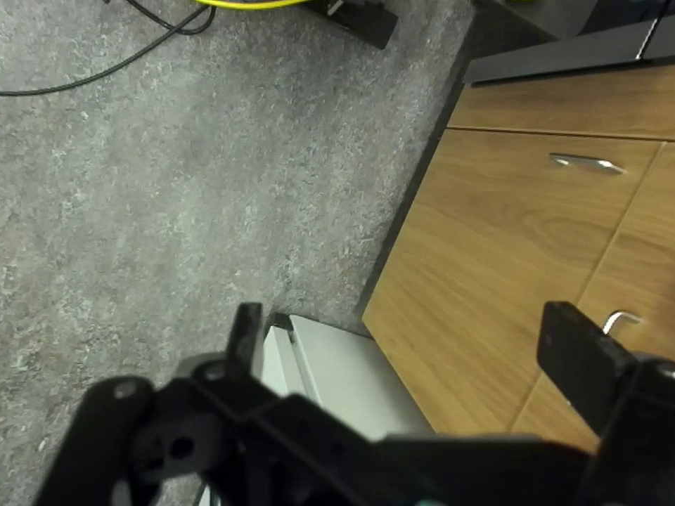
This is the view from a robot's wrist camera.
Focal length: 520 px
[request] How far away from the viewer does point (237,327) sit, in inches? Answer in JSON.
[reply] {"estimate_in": 5.4}
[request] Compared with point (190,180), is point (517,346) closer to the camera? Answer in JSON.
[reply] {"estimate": true}
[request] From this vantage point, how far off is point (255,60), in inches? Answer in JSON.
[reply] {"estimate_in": 45.2}
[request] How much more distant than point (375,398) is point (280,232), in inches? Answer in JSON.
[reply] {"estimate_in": 10.5}
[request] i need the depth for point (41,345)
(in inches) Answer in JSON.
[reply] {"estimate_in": 49.1}
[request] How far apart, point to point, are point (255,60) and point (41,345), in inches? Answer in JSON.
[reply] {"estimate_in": 34.6}
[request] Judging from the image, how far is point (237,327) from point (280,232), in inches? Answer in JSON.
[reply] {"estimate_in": 46.0}
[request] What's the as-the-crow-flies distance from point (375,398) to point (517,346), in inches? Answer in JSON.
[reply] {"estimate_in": 16.6}
